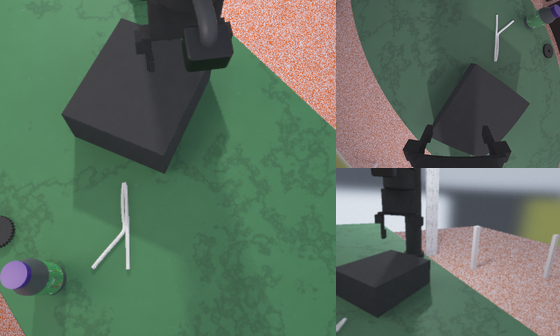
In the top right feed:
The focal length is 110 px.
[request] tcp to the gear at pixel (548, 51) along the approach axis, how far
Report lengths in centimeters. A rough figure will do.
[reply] 16 centimeters
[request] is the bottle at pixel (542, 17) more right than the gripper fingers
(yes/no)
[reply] Yes
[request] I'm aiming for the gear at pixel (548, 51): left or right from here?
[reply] Right
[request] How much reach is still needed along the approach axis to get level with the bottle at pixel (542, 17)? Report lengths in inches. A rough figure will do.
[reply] 3 inches
